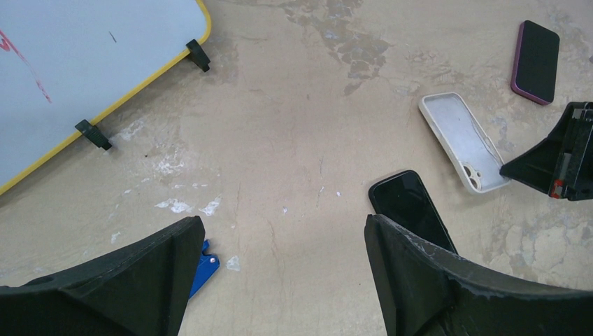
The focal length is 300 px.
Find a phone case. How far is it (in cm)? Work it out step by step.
Location: (466, 143)
Edges: (437, 94), (493, 189)
Size in pixels = √((493 − 437)² + (189 − 94)²) = 110 px
Actual size ≈ 15.4 cm
Distance from the camera = focal length × actual size / size in pixels = 300 × 15.4 / 110 = 42.0 cm
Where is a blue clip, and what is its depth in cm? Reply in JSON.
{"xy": [208, 264], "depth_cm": 31.2}
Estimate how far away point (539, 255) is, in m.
0.41
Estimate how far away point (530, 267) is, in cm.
40.0
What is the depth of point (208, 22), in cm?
35.6
